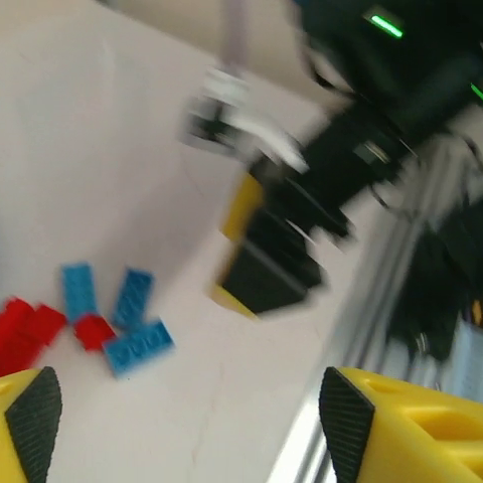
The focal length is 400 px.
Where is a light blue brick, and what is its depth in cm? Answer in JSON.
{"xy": [134, 296], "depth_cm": 42.0}
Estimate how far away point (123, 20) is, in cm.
78.3
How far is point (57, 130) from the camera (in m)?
0.58
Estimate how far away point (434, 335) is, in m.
0.45
